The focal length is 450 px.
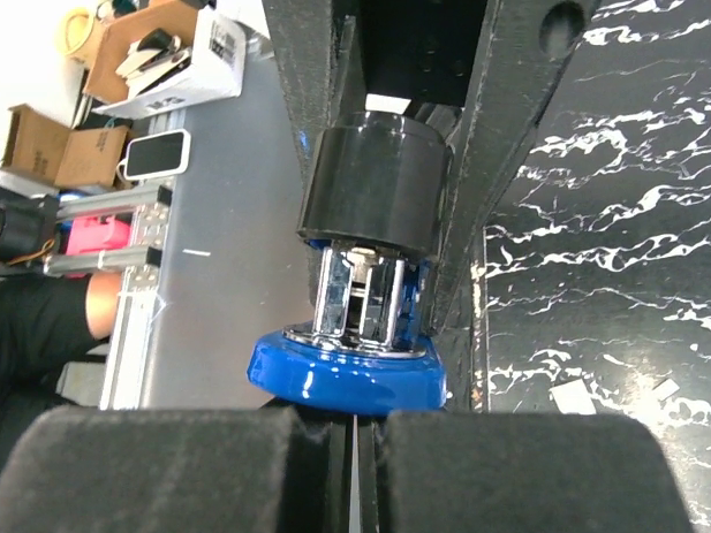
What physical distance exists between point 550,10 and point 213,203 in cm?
70.3

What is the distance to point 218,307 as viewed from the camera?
0.677 metres

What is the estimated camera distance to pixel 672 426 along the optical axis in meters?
0.420

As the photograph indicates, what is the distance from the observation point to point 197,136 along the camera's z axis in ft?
2.595

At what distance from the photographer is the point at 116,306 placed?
77.5 cm

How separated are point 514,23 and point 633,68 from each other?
553 millimetres

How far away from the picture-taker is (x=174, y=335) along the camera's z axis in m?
0.699

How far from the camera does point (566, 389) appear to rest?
44.9 cm

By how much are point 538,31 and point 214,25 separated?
2.507 ft

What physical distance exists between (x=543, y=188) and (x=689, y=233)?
0.153m

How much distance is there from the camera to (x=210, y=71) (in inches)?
27.83

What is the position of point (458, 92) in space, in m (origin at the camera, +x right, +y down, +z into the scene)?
(0.033, -0.057, 0.147)

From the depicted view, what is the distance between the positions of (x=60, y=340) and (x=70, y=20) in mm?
2098

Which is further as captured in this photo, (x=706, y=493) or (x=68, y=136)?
(x=68, y=136)

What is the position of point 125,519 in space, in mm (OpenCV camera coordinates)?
(-15, 16, 29)

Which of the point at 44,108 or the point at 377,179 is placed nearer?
the point at 377,179

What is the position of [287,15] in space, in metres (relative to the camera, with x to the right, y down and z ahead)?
(-0.015, -0.054, 0.097)

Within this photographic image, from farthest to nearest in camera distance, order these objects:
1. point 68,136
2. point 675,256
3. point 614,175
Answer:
point 68,136 > point 614,175 > point 675,256

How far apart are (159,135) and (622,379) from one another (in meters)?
0.801

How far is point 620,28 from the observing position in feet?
1.762

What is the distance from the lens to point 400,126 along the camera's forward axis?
0.091 metres

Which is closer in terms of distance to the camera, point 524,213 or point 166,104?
point 524,213

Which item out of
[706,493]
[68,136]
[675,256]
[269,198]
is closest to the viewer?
[706,493]
